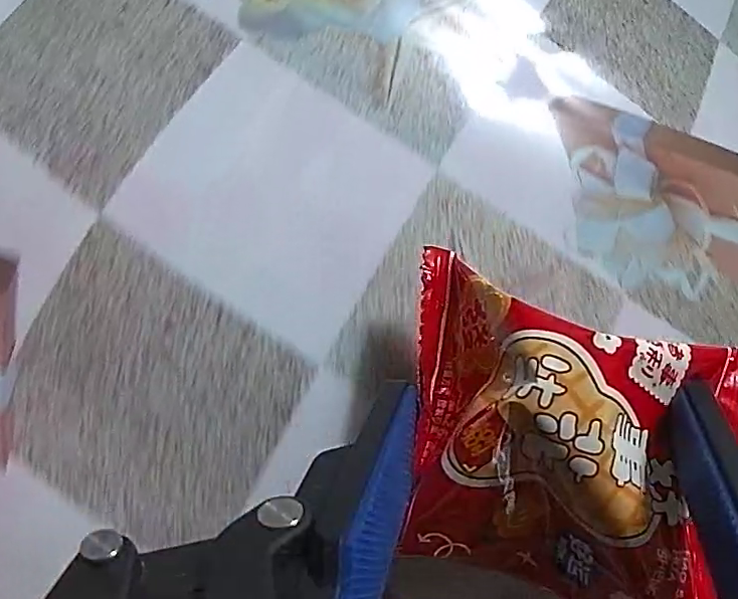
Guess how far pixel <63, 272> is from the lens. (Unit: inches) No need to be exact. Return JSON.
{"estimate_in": 6}
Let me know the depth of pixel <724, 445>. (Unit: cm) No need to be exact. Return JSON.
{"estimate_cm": 9}
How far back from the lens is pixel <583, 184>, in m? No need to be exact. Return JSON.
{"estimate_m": 0.17}
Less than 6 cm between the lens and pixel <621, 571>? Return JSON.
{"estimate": false}
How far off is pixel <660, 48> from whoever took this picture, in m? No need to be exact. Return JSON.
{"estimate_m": 0.19}
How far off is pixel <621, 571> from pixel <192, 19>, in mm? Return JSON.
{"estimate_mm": 173}
